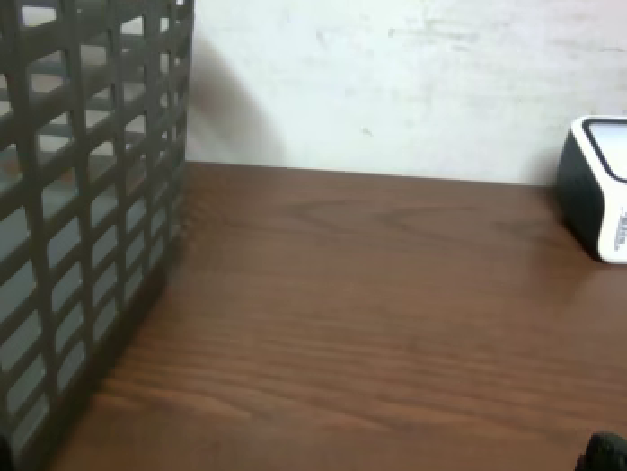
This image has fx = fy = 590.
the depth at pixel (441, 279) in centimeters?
44.3 cm
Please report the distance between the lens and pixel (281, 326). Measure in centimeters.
38.1 cm
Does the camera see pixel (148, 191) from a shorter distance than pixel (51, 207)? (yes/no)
no
